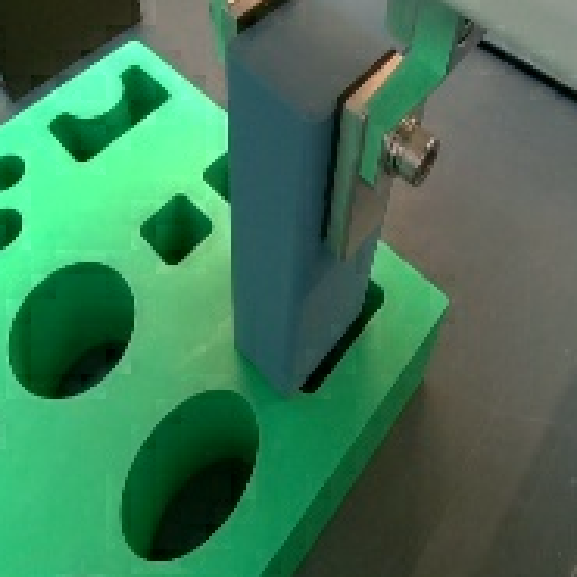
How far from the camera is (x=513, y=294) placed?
275 mm

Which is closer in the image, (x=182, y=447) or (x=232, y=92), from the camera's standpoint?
(x=232, y=92)

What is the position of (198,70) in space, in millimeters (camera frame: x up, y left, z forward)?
(126, 70, 372)

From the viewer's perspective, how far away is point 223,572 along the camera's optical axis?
15.9 cm

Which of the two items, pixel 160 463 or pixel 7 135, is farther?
pixel 7 135

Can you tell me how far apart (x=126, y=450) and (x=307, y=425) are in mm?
67

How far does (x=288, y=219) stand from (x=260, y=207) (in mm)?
11

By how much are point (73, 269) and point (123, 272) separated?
25mm

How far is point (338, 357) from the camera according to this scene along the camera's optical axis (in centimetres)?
25.0

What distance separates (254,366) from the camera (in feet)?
0.639

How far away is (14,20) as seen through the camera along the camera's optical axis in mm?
332

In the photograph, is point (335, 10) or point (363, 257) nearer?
point (335, 10)

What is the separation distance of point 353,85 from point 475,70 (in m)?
0.297

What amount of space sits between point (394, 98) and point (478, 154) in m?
0.244

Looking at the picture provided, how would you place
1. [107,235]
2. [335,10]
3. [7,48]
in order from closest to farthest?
[335,10], [107,235], [7,48]

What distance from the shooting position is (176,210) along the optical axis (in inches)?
9.56

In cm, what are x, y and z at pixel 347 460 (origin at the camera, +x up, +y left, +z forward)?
(-4.9, -2.3, 18.9)

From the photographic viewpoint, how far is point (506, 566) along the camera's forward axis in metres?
0.209

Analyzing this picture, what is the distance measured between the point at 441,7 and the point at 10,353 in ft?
0.616

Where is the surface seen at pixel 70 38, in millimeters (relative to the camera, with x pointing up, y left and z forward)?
(145, 169, 368)

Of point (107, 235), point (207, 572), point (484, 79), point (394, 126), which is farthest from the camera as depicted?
point (484, 79)

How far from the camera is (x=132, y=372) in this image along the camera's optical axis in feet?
0.632

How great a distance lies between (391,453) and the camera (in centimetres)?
23.1
